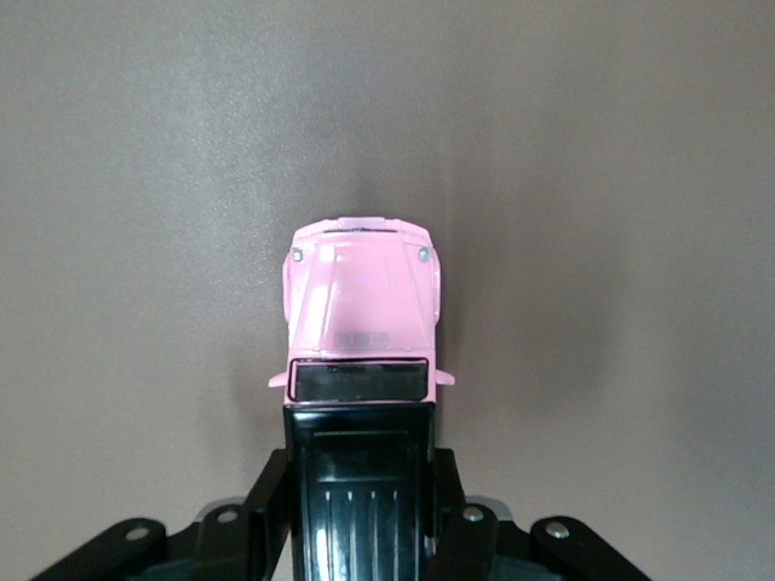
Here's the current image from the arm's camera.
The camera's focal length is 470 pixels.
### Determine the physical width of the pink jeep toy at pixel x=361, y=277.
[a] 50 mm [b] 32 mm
[a] 50 mm

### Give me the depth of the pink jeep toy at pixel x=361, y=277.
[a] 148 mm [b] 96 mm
[a] 148 mm

